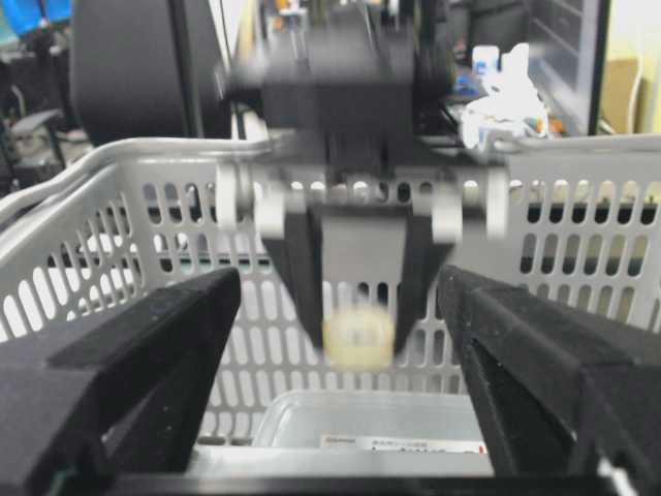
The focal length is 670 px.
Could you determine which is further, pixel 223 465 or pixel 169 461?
pixel 223 465

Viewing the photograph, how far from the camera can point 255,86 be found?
0.877 ft

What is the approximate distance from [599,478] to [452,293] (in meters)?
0.065

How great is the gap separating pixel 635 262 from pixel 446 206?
17.2cm

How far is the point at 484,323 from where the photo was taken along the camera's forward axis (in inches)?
4.77

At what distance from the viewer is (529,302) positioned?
0.118 metres

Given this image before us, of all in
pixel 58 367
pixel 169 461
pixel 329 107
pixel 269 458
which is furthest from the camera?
pixel 269 458

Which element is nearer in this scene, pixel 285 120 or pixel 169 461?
pixel 169 461

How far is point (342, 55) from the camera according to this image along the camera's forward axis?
0.848 ft

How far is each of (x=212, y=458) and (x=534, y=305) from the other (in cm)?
30.9

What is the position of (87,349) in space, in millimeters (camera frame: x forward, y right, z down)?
(91, -32, 12)

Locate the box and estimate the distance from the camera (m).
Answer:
(362, 428), 0.427 m

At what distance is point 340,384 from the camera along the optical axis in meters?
0.438

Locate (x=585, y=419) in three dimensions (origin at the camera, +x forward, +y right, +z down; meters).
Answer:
(0.082, 0.032, 0.020)

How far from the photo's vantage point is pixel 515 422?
0.121 meters

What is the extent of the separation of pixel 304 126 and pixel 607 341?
18.9 centimetres

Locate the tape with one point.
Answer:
[357, 338]

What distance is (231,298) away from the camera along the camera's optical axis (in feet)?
0.485

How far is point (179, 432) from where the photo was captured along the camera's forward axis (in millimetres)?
120
